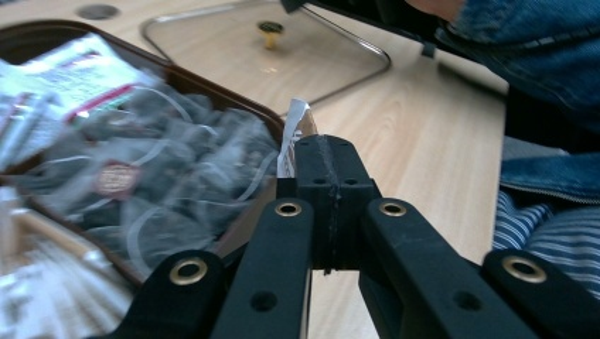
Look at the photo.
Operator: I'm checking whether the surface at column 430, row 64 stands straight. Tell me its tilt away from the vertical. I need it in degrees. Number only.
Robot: 90
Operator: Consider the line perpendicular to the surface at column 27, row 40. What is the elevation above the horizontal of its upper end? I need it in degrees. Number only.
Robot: 14
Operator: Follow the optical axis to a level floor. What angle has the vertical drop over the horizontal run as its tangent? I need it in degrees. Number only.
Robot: 48
